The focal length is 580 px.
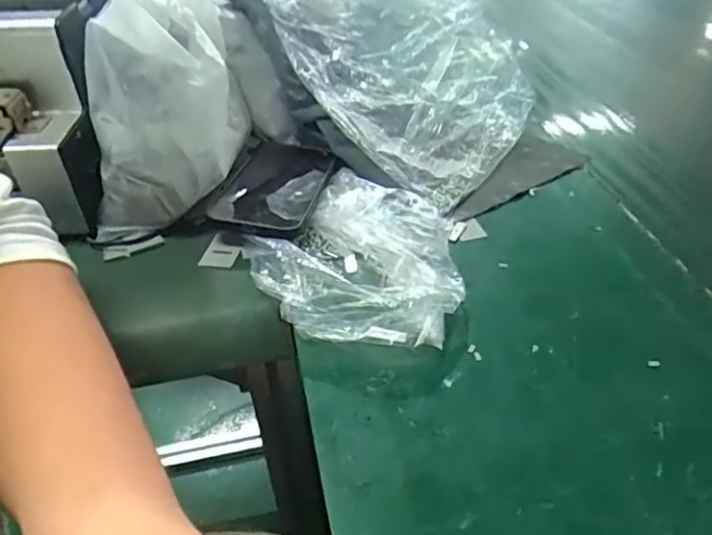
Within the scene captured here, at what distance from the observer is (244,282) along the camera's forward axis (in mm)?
405

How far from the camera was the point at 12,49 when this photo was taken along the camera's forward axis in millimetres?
417

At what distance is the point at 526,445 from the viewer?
315 mm

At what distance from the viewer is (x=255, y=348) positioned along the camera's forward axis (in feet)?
1.23

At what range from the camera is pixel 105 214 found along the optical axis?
438 mm

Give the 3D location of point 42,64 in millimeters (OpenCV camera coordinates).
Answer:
(-226, -146, 420)

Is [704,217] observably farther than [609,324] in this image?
Yes

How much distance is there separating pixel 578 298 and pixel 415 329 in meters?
0.12

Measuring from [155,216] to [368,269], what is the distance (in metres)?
0.17

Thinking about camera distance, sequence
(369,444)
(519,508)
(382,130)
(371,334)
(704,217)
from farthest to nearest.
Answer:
(704,217) → (382,130) → (371,334) → (369,444) → (519,508)

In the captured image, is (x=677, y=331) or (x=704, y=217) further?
(x=704, y=217)

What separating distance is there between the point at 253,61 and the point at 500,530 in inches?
18.28

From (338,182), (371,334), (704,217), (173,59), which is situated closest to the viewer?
(371,334)

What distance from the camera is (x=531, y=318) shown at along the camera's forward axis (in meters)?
0.39

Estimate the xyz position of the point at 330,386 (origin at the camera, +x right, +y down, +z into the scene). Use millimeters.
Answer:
(-15, 71, 349)

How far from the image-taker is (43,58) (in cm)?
41.7

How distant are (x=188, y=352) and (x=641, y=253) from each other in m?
0.34

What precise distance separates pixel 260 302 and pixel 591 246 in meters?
0.25

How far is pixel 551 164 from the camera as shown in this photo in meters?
0.50

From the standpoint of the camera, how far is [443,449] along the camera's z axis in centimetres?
31.4

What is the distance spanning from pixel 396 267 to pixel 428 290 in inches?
1.56

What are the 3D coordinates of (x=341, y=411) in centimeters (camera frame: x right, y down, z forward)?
(-0.9, 8.3, 33.5)
